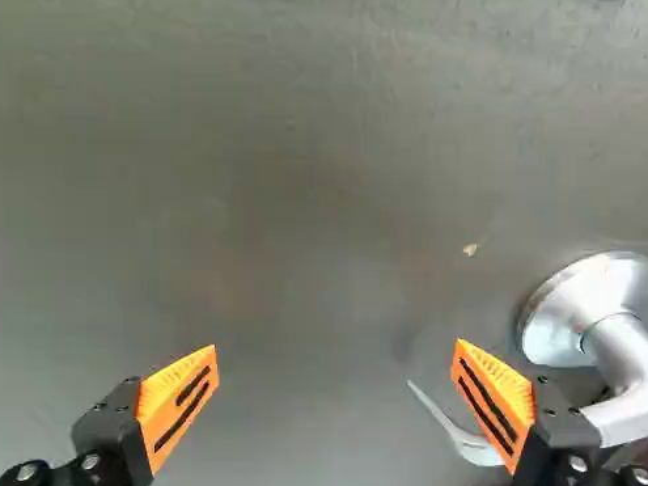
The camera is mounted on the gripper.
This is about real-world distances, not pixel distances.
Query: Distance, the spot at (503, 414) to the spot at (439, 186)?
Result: In the real scene, the spot at (503, 414) and the spot at (439, 186) are separated by 0.106 m, point to point.
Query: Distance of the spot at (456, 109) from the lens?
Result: In this image, the depth of the spot at (456, 109) is roughly 0.141 m.
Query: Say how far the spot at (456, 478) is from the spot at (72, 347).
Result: The spot at (456, 478) and the spot at (72, 347) sit about 0.335 m from each other.
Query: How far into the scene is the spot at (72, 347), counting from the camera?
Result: The depth of the spot at (72, 347) is 0.187 m.
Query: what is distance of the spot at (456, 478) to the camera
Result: Along the camera's viewing axis, the spot at (456, 478) is 0.270 m out.
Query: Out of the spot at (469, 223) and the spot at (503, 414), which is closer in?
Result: Weighing the spot at (469, 223) against the spot at (503, 414) for camera distance, the nearer is the spot at (503, 414).
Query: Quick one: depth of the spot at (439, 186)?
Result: By my estimate, the spot at (439, 186) is 0.154 m from the camera.
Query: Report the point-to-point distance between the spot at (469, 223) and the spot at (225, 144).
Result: The segment joining the spot at (469, 223) and the spot at (225, 144) has a length of 0.124 m.
